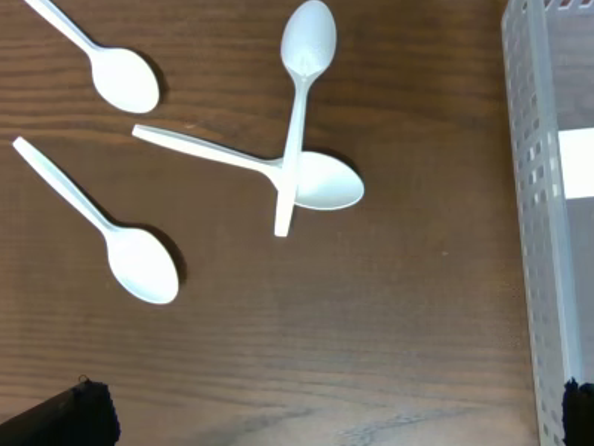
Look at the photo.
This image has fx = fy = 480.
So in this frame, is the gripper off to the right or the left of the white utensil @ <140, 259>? right
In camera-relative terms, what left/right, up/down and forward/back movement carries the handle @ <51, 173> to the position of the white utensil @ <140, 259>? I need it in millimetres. right: 70 mm; down: 60 mm; back: 17 mm
